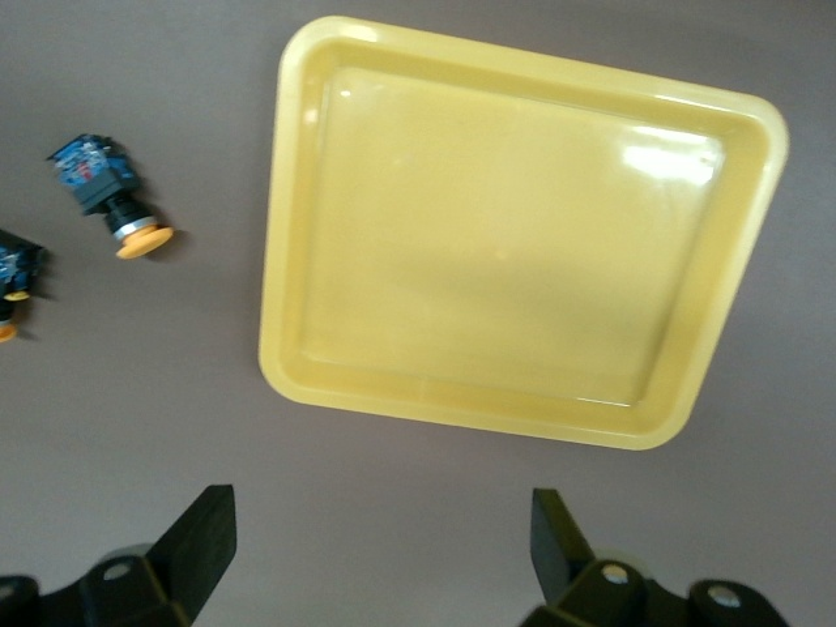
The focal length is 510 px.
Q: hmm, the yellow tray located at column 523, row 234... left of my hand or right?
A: The answer is right.
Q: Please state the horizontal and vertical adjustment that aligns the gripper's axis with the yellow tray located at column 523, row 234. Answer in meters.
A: Go 0.088 meters to the right and 0.095 meters up.
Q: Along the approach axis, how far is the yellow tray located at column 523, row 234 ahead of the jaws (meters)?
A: The yellow tray located at column 523, row 234 is 0.222 meters ahead.
